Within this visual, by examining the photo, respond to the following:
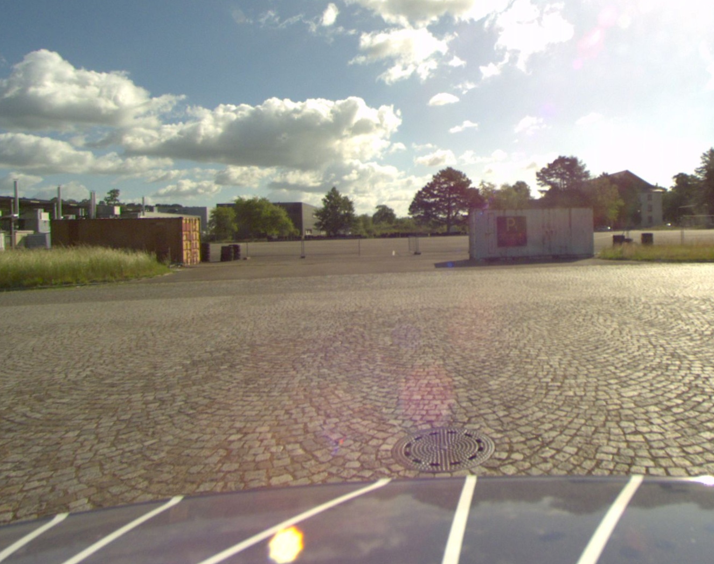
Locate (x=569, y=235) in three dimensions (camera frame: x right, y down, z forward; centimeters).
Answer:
(1069, -225, 2269)

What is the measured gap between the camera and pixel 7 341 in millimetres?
10144

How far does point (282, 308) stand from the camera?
464 inches

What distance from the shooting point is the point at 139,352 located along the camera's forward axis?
8353mm

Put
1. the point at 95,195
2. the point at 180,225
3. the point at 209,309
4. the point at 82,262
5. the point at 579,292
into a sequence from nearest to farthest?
the point at 579,292 < the point at 209,309 < the point at 82,262 < the point at 180,225 < the point at 95,195

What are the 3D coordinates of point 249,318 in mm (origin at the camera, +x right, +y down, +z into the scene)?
(-1952, 683, 10748)

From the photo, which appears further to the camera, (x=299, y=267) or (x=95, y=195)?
(x=95, y=195)

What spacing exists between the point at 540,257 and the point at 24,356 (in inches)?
788

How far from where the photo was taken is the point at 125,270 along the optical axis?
22.3 meters

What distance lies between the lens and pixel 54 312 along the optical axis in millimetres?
13445

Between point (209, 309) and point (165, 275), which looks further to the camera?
point (165, 275)

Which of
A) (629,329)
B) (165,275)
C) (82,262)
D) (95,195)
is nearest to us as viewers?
(629,329)

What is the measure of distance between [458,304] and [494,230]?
13.5 metres

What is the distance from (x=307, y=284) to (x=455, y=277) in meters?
5.07

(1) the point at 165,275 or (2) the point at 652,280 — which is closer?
(2) the point at 652,280

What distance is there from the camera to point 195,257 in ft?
94.1

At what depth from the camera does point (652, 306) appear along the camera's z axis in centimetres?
880

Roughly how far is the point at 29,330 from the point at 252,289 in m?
6.32

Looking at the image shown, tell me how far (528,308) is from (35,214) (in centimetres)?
8159

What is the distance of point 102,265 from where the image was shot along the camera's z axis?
2244 cm

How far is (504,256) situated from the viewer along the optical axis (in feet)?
76.1

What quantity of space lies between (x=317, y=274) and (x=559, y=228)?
1184cm

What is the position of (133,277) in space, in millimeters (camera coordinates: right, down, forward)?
(-8361, -329, 22295)
